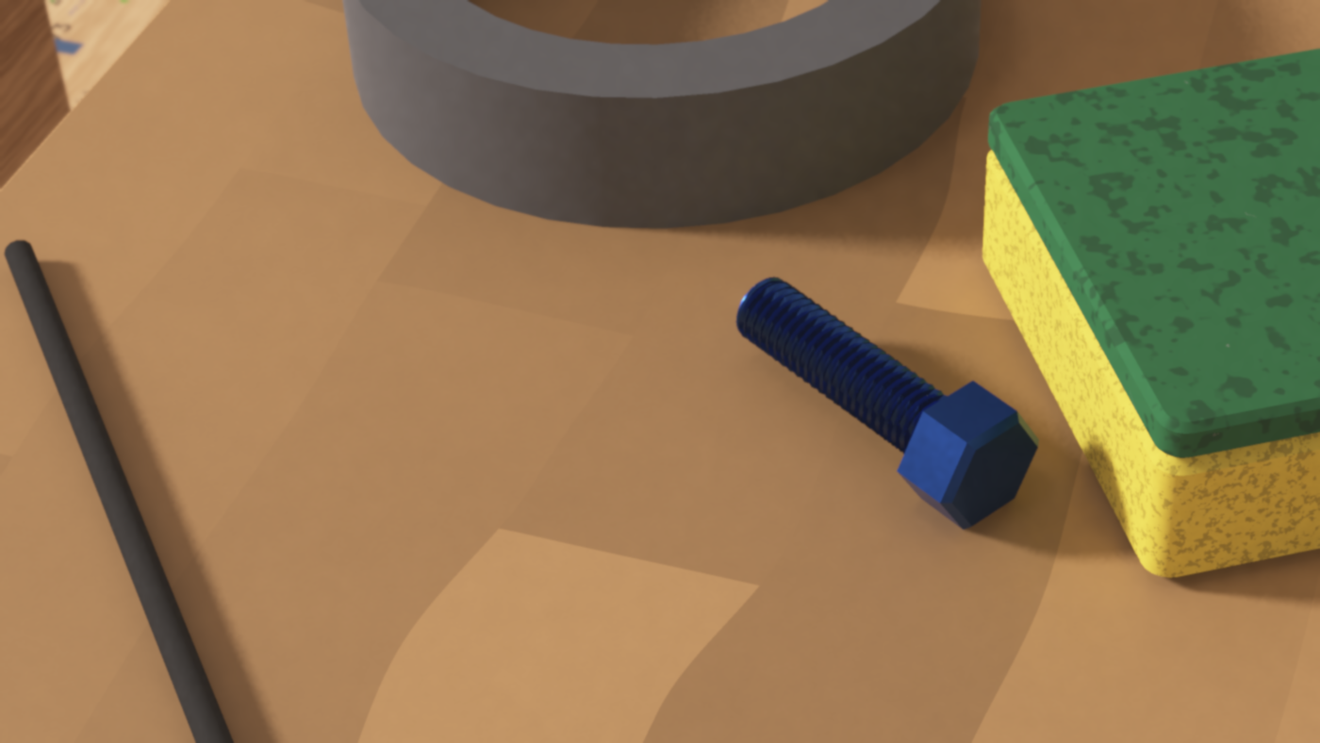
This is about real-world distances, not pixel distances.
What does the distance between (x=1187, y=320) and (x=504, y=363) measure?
0.323 ft

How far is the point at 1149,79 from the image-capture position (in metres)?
0.377

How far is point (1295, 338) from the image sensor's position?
33.4 cm

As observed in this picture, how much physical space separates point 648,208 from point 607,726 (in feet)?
0.324

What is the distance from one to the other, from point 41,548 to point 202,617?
0.089 ft

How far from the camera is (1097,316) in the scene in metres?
0.340

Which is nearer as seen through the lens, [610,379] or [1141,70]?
[610,379]

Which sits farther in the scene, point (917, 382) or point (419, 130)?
point (419, 130)

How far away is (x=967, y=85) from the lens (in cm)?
42.4

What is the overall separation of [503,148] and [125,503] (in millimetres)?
82

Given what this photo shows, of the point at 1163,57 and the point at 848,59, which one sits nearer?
the point at 848,59

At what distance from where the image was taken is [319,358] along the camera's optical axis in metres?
0.382

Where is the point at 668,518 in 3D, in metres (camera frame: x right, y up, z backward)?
(0.001, -0.019, -0.354)

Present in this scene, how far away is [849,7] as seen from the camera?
1.315ft

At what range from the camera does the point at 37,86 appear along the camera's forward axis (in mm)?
946

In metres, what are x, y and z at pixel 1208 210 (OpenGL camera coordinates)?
(0.073, 0.021, -0.354)

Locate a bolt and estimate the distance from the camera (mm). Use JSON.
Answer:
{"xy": [932, 429], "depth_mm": 344}

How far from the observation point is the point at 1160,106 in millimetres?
372
